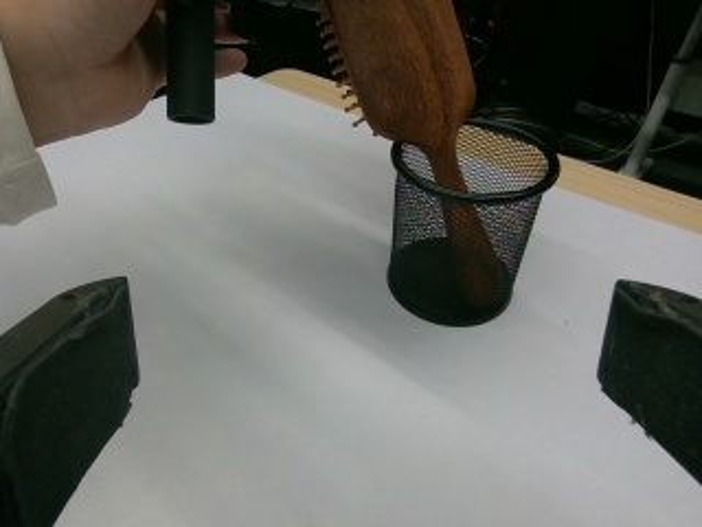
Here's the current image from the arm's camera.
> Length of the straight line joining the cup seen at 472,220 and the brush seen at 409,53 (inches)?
~3.7 inches
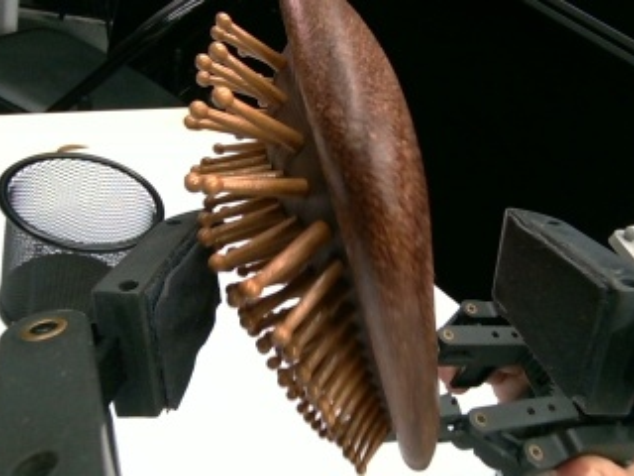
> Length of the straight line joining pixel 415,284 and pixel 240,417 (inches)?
~10.6 inches
